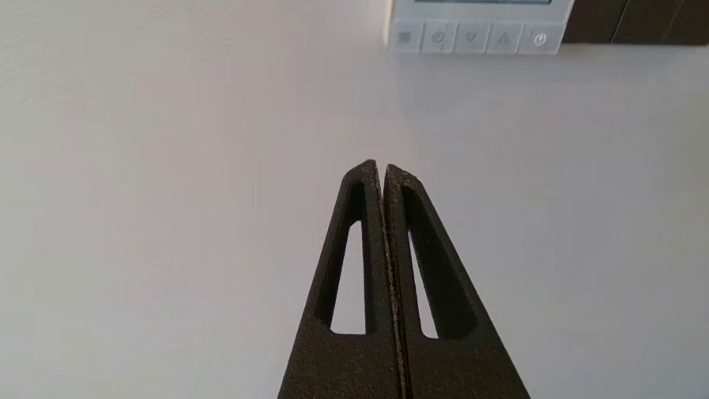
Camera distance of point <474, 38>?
Approximately 24.9cm.
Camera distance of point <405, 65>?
Approximately 27.4cm.
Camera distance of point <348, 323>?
Approximately 40.0cm.
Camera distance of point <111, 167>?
Approximately 29.1cm.
